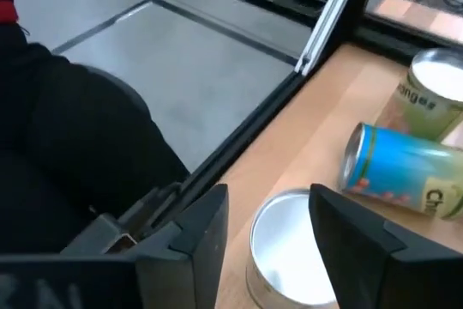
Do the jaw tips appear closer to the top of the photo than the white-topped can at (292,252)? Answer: Yes.
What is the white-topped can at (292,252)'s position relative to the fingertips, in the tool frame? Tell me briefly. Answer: Travel 0.016m to the right, 0.049m down and 0.028m forward.
